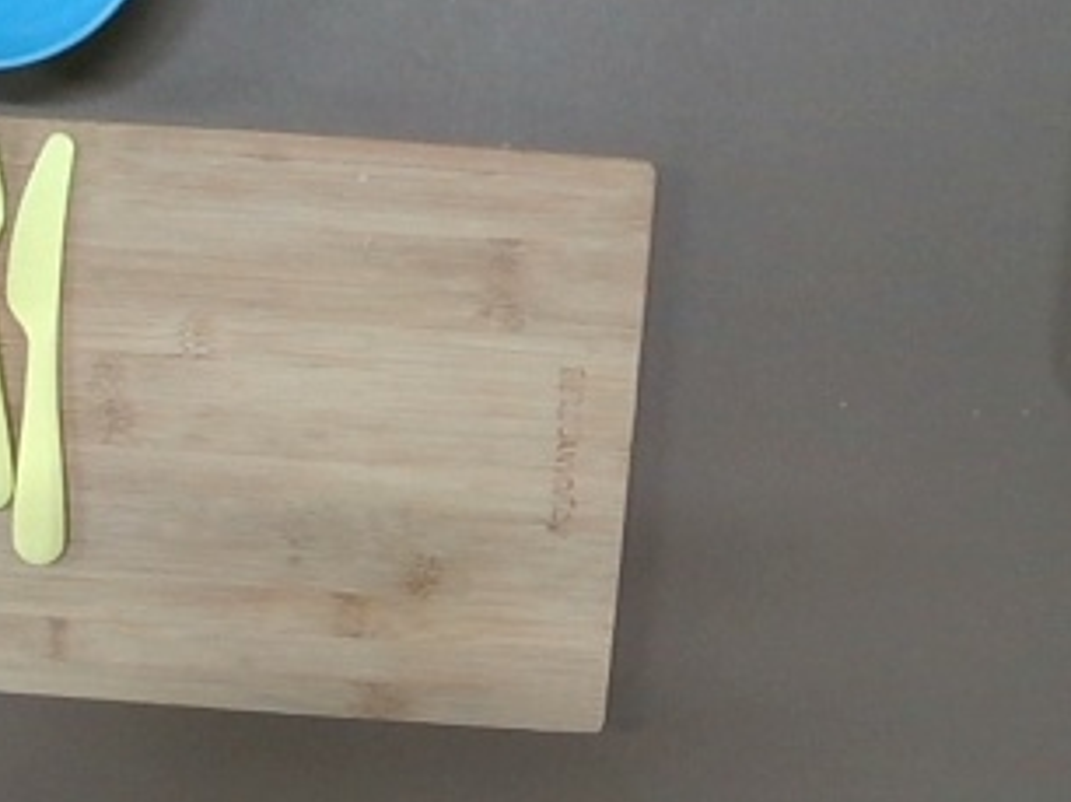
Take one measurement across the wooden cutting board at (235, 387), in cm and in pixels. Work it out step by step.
Physical span ≈ 23.5 cm
Edge pixels: (213, 704), (254, 134)
Span in pixels = √((254 - 213)² + (704 - 134)²) = 571 px
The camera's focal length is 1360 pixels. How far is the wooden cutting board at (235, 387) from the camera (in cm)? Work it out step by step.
Distance from the camera = focal length × physical span / span in pixels = 1360 × 23.5 / 571 = 56.0 cm
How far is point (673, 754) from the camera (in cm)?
58.3
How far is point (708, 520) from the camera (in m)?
0.567
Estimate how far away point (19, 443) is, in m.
0.549
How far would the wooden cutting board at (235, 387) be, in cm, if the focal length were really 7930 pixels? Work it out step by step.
Distance from the camera = focal length × physical span / span in pixels = 7930 × 23.5 / 571 = 326.4 cm
